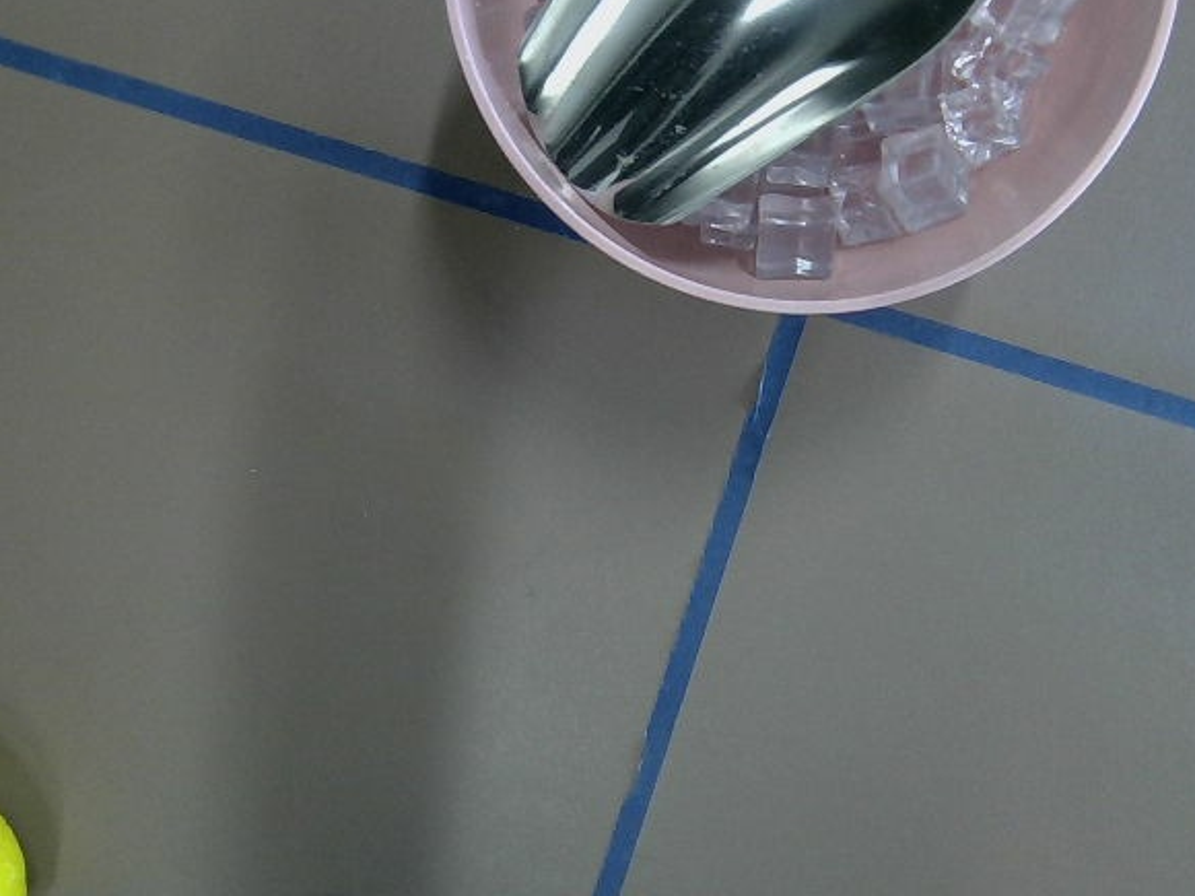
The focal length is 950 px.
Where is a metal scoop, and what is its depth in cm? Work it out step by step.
Position in the image: (707, 36)
Edge pixels: (520, 64), (911, 64)
Apparent size = 911 - 520 = 391 px
Actual size ≈ 11.4 cm
Depth = focal length · actual size / apparent size = 950 · 11.4 / 391 = 27.7 cm
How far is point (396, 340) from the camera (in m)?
0.364
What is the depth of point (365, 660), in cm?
37.2
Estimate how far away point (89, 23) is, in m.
0.358
